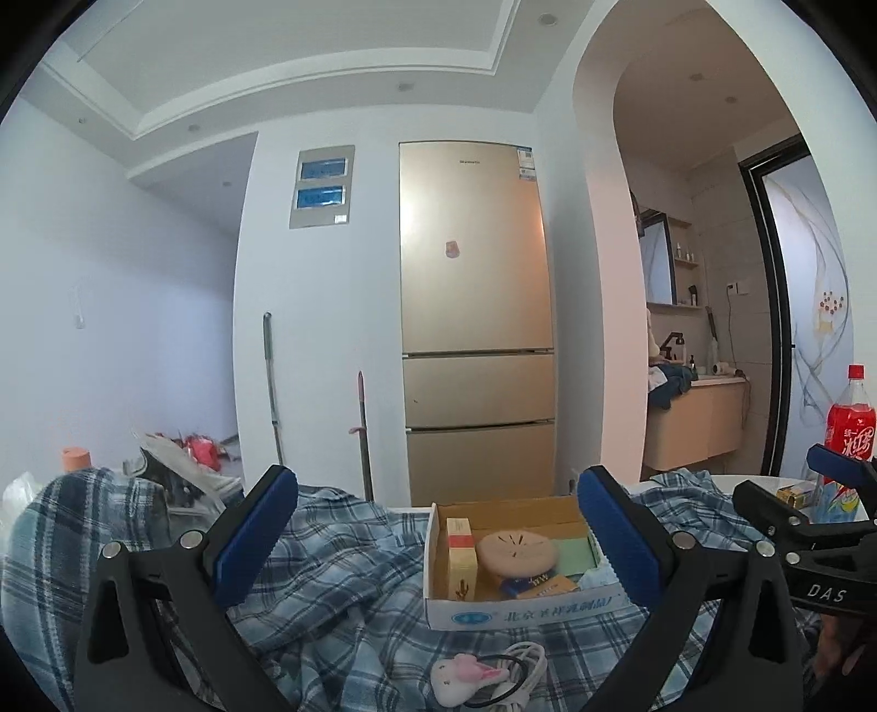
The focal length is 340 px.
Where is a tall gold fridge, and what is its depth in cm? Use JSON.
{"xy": [476, 292], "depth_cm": 111.2}
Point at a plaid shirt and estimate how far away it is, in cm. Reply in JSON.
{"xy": [330, 619], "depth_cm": 20.5}
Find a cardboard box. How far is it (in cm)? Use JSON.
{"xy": [555, 517], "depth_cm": 39.0}
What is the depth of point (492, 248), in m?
1.109
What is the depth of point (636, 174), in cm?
166.8
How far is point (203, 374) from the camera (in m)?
2.809
